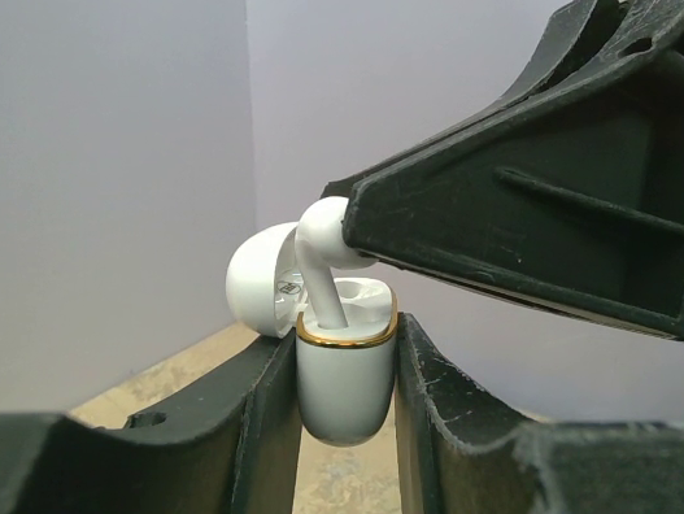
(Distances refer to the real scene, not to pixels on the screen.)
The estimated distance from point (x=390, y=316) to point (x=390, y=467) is 20.2 inches.
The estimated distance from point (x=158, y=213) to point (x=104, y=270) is 4.3 inches.
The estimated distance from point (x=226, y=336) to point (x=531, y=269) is 31.6 inches.
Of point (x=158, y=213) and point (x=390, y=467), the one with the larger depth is point (x=158, y=213).
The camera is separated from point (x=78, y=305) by 26.2 inches.
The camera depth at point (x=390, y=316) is 4.7 inches.
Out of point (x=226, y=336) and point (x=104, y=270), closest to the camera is point (x=104, y=270).
